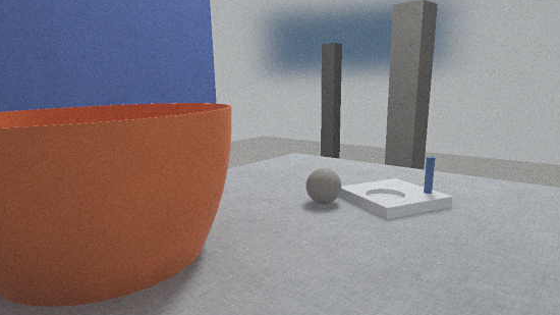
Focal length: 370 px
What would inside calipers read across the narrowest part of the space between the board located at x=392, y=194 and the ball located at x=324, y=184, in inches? 0.4
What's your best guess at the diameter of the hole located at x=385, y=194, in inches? 1.8
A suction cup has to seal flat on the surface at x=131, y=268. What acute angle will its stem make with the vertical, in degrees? 67
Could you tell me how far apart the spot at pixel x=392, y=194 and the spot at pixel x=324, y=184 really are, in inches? 3.7
